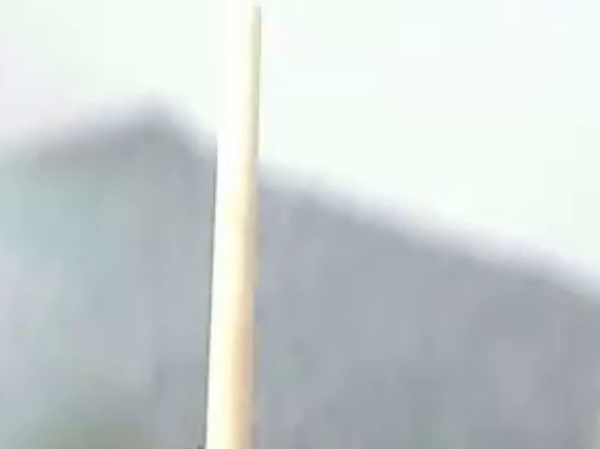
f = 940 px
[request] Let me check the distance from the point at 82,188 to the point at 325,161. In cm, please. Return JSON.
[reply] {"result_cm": 16.0}
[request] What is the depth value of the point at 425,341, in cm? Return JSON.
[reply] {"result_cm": 46.7}
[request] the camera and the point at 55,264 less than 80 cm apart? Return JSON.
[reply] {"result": true}
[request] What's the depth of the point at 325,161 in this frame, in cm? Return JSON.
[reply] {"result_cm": 63.5}
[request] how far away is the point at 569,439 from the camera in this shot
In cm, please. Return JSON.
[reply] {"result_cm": 39.9}
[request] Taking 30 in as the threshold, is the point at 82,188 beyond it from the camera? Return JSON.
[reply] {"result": false}
